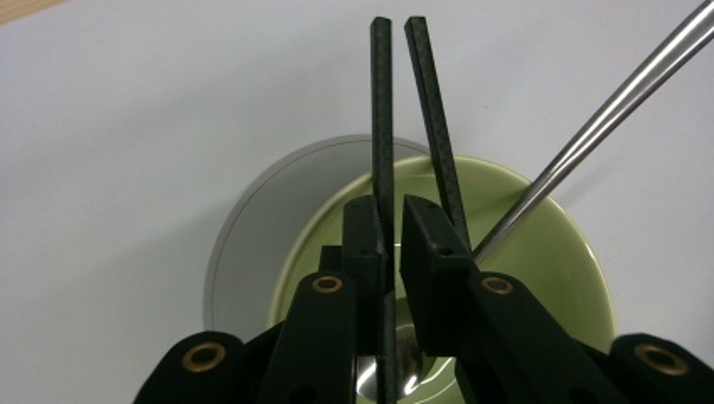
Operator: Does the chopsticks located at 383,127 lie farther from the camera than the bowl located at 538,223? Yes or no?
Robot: no
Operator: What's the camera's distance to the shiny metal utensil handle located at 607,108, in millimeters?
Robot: 117 mm
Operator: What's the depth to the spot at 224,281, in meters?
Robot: 0.165 m
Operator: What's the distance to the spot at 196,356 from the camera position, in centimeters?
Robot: 5.8 cm
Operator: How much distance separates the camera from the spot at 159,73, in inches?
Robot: 6.9 in
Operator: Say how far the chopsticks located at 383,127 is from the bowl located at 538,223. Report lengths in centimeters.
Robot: 8.1 cm
